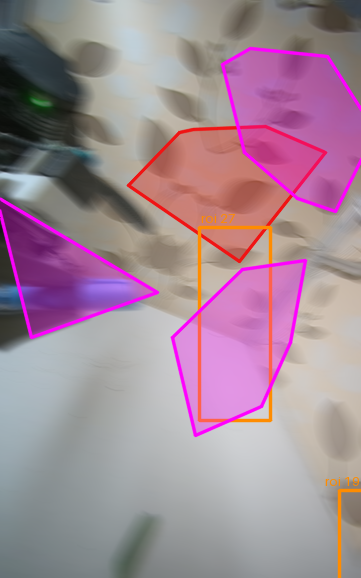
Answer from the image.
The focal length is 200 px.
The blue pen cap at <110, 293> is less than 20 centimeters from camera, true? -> yes
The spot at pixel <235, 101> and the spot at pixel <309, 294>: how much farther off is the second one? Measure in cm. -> 14.4 centimeters
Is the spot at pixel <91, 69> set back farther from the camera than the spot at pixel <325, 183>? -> no
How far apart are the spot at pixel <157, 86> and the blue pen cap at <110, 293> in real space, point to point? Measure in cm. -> 76.7 centimeters
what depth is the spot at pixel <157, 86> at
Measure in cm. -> 57.1 centimeters
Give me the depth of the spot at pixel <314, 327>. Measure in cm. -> 63.8 centimeters
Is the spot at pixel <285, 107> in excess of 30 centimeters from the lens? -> yes
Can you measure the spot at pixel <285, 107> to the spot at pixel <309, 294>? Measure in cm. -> 58.1 centimeters
